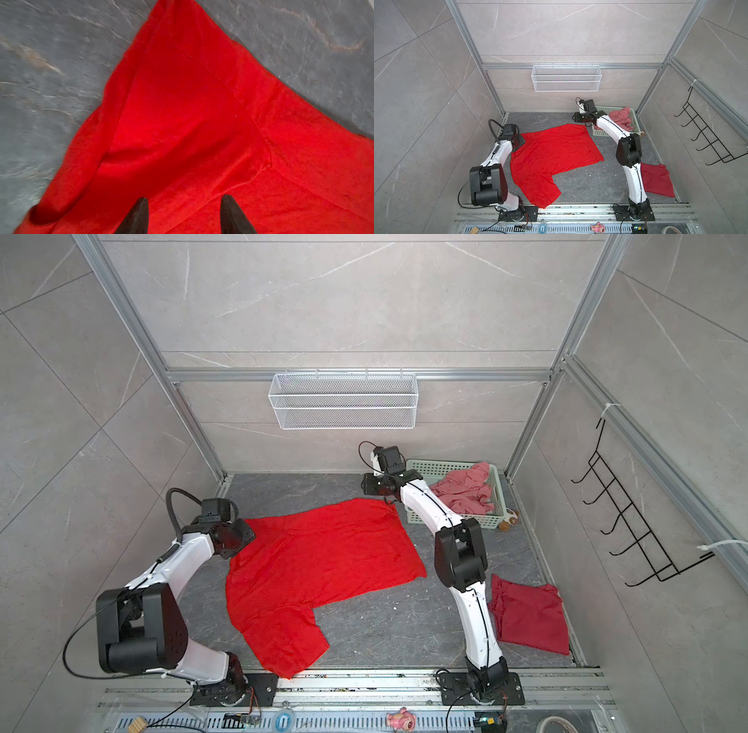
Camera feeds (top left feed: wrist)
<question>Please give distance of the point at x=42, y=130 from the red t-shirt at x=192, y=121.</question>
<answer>approx. 14.0cm</answer>
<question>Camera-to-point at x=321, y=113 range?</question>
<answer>approx. 25.4cm</answer>
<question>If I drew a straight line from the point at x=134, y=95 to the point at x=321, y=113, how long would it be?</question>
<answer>approx. 25.6cm</answer>
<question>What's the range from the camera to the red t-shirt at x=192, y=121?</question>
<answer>approx. 19.5cm</answer>
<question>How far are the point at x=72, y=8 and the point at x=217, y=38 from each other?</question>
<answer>approx. 14.4cm</answer>
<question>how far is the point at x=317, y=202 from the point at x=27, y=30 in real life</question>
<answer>approx. 38.8cm</answer>
